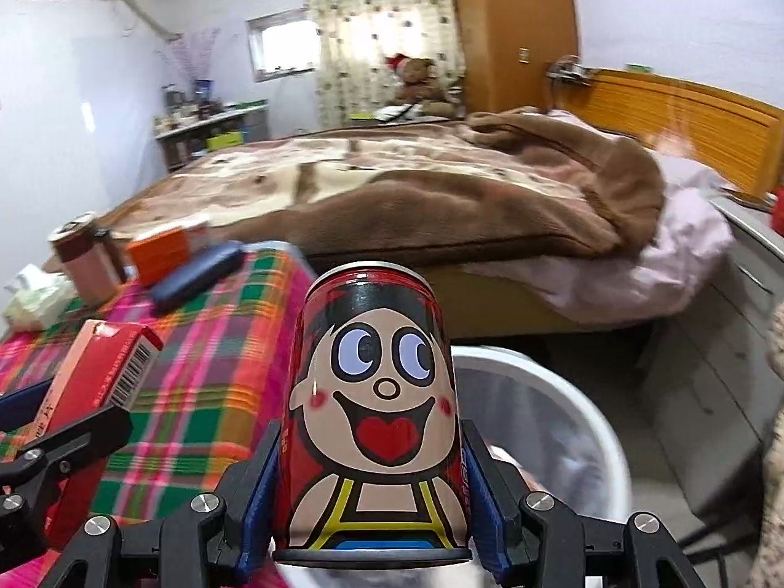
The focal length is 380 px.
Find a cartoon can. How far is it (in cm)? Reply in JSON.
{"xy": [376, 408], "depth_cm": 9.0}
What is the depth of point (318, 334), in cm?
10.5
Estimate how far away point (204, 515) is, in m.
0.070
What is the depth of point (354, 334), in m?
0.101
